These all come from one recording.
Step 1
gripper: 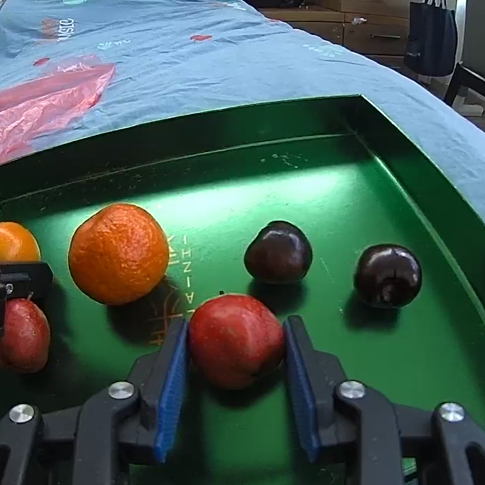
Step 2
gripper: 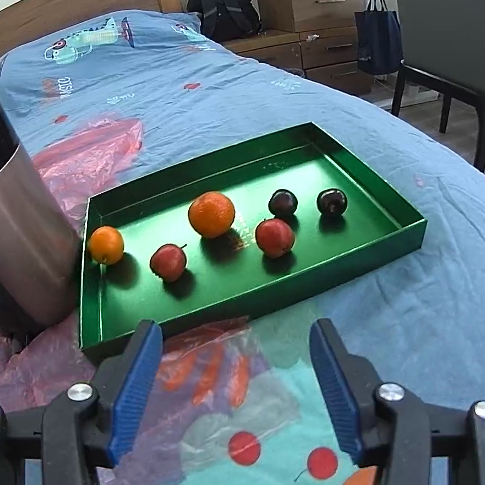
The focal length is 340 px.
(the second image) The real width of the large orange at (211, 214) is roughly 1.7 inches.
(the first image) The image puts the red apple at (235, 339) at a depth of 4.2 inches.
